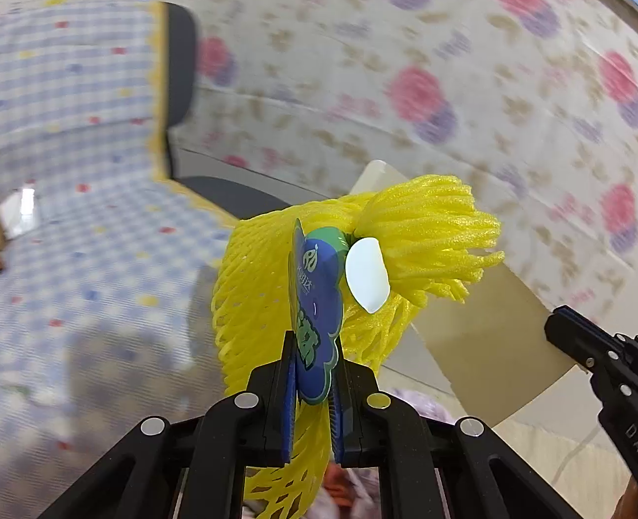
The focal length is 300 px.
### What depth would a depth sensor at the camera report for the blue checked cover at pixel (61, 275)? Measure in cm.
The blue checked cover at pixel (61, 275) sits about 23.7 cm away.

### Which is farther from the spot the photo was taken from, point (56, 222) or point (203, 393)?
Point (56, 222) lies farther out.

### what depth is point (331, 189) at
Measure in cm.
66.2 cm from the camera.

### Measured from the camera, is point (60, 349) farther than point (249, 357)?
yep

